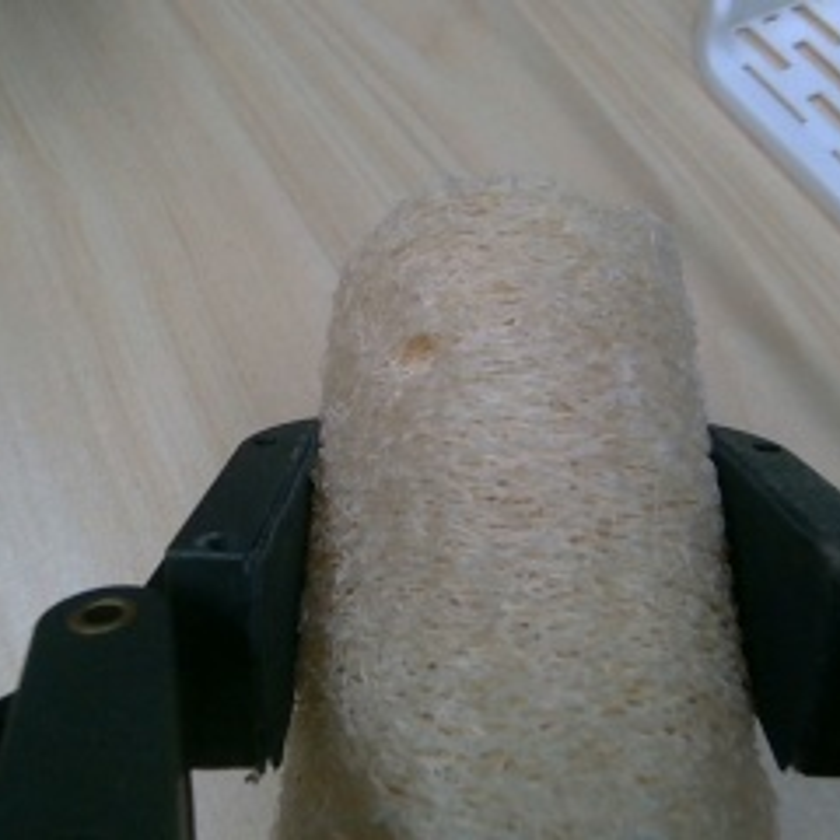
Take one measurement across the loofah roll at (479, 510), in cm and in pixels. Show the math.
Actual size ≈ 3.7 cm
Endpoints: (320, 510), (719, 510)
Size in the image = 719 - 320 = 399 px
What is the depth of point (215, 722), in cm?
6.8
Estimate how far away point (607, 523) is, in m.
0.06
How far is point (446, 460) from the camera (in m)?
0.06
